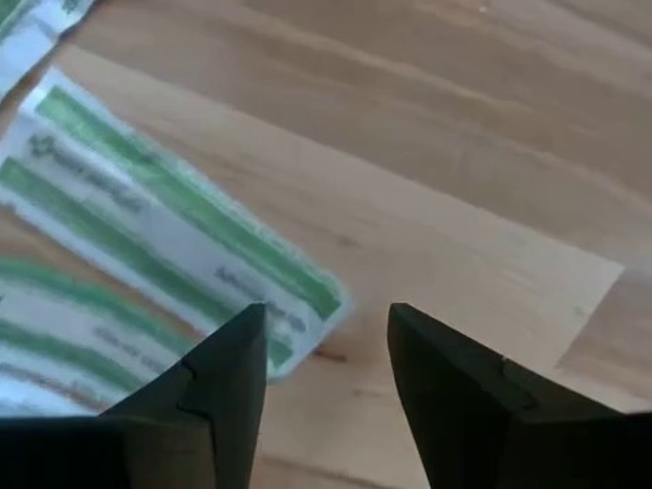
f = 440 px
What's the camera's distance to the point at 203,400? 0.060 m
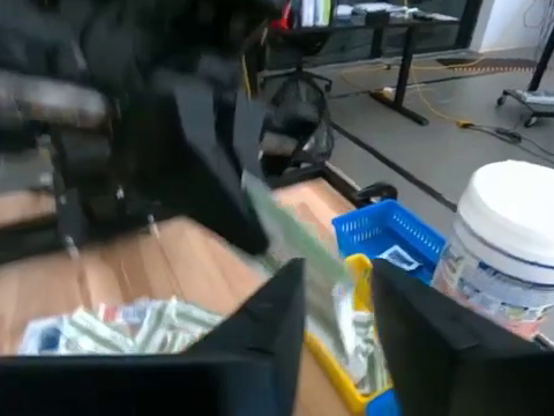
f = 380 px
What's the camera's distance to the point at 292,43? 2.966 m
